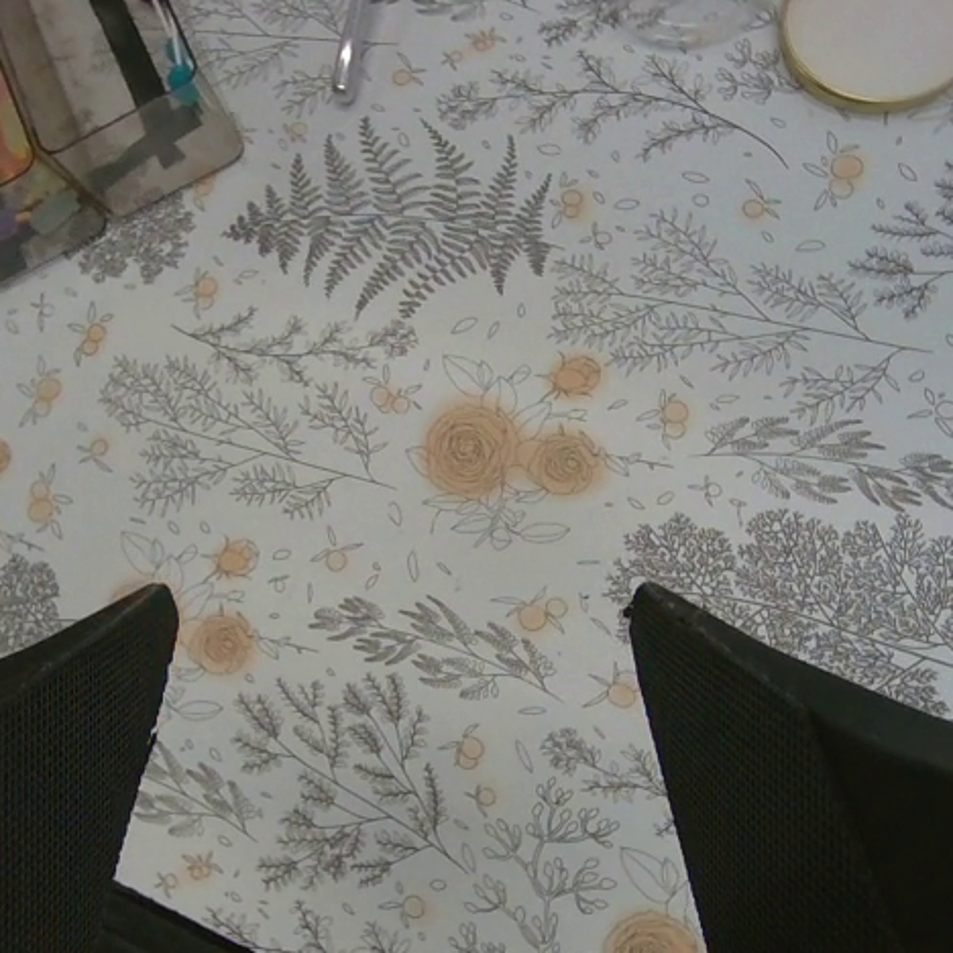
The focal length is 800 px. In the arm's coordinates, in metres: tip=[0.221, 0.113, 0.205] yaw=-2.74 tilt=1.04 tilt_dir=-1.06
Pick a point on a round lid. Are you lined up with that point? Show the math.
Round lid: at (870, 55)
Spot straight below the gripper: (492, 613)
Gap right in the image ~ 0.169 m
Gap up in the image ~ 0.239 m
Image right, in the arm's axes = (cos(yaw), sin(yaw)) = (cos(-2.74), sin(-2.74)) = (-0.920, -0.391)
Image up, in the arm's axes = (-sin(yaw), cos(yaw)) = (0.391, -0.920)
Move = gap right * image right + gap up * image up = 0.169 * (-0.920, -0.391) + 0.239 * (0.391, -0.920) = (-0.062, -0.286) m
Target = tip + move = (0.221, 0.113) + (-0.062, -0.286) = (0.159, -0.173) m
Distance to move = sqrt((-0.062)**2 + (-0.286)**2) = 0.293 m
Lined up (within 0.02 m)? 0.293 >= 0.02, so no
